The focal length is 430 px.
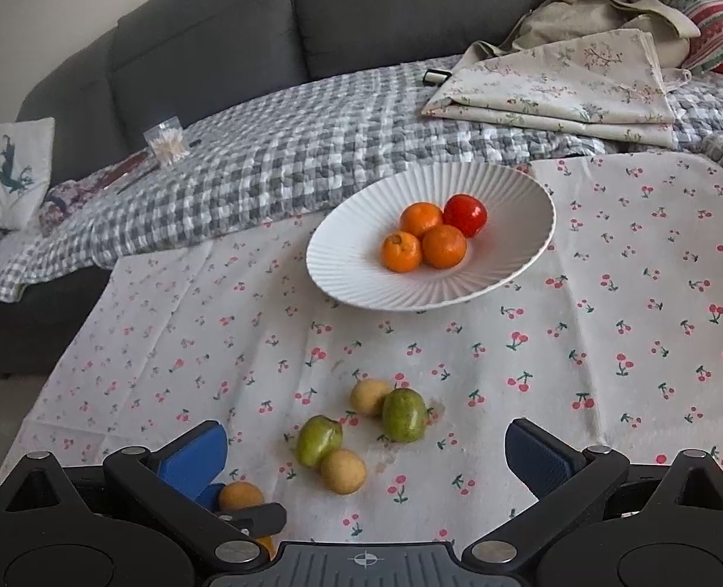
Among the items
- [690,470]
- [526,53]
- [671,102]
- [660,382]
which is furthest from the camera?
[526,53]

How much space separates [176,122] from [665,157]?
0.775 metres

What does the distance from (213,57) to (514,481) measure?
1.116 m

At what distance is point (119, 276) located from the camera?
0.587m

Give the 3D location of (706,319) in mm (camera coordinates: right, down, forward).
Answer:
(245, 15, 240)

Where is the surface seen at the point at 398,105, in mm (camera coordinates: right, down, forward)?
(51, -267, 583)

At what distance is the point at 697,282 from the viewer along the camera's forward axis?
26.4 cm

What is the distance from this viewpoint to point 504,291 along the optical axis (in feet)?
1.101

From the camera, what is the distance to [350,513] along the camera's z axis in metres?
0.237

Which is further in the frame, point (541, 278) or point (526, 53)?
point (526, 53)

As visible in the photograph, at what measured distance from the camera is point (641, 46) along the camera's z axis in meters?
0.433

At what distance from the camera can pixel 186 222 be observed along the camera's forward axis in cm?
57.4

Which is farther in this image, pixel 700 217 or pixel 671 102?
pixel 671 102

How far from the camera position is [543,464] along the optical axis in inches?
3.79

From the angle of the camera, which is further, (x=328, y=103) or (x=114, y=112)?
(x=114, y=112)

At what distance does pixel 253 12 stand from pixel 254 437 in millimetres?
1011

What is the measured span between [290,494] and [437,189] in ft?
1.044

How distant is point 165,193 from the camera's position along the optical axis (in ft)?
1.983

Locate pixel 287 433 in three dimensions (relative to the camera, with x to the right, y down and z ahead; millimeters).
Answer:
(-52, 98, 297)

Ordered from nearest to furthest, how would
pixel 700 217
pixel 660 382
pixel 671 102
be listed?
pixel 660 382, pixel 700 217, pixel 671 102

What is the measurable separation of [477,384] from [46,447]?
0.446m

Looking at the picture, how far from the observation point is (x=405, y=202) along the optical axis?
0.441m

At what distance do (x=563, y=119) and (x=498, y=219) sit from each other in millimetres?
184
